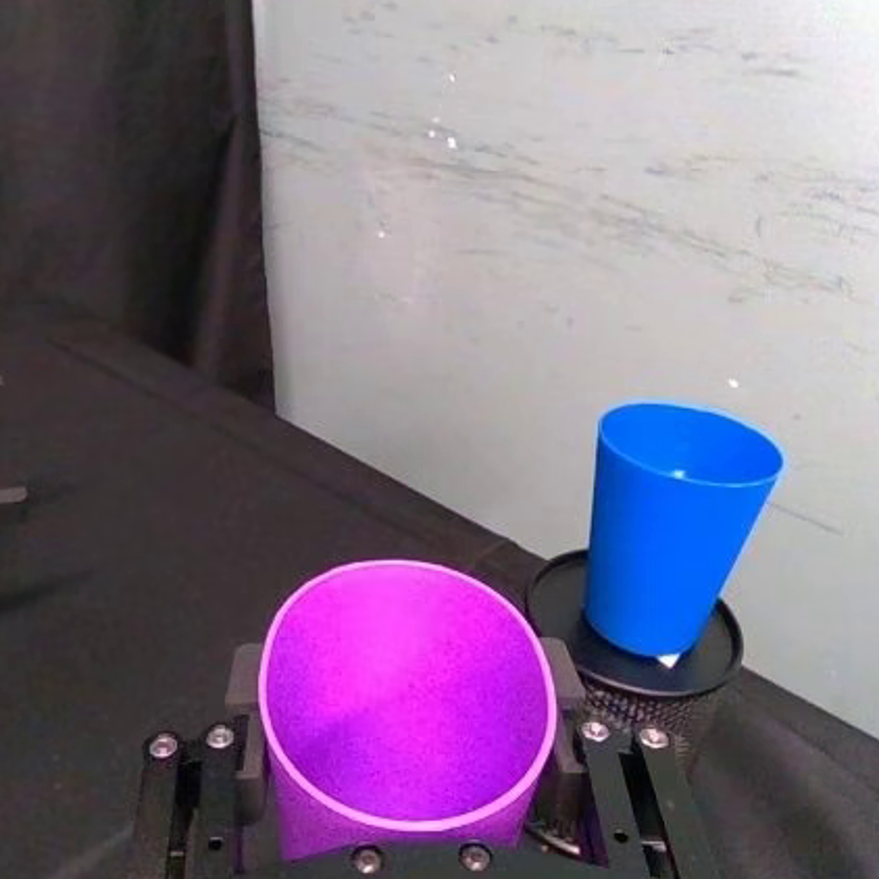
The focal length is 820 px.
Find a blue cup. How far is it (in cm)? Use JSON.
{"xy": [677, 565], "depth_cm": 28.1}
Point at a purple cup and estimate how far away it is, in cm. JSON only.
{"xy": [405, 675], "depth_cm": 16.9}
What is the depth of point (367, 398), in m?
1.004
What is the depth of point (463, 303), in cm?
85.0
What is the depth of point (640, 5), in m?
0.631
